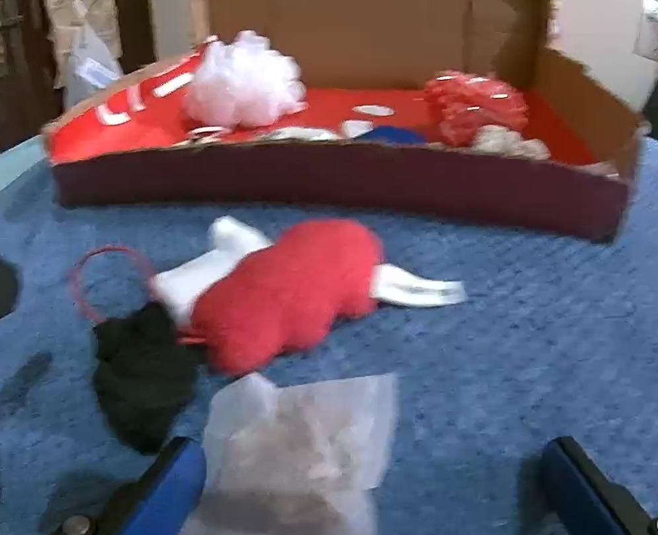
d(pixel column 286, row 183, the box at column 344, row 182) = 30 millimeters
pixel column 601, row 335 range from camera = 131 millimeters
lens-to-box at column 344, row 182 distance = 193 millimeters
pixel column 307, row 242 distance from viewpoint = 142 millimeters
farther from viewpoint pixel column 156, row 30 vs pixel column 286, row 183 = pixel column 156, row 30
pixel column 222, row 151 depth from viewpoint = 192 millimeters
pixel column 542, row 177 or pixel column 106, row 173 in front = pixel column 542, row 177
